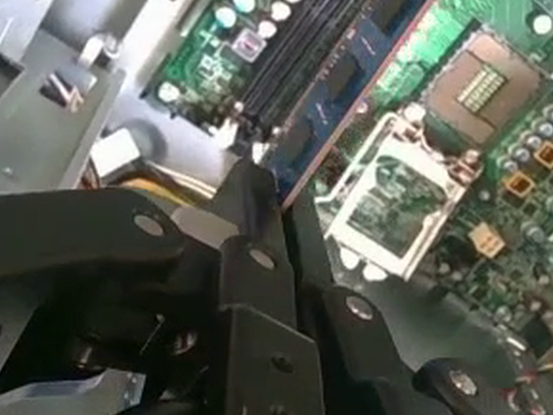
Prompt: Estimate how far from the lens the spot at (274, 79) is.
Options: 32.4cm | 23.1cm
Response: 32.4cm

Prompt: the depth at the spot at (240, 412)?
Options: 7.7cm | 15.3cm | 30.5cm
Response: 7.7cm

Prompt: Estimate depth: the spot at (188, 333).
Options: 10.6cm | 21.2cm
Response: 10.6cm

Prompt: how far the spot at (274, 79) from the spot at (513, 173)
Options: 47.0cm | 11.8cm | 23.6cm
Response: 11.8cm

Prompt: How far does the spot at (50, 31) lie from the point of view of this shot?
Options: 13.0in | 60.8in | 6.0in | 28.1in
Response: 13.0in

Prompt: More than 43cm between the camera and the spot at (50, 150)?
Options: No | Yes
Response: No

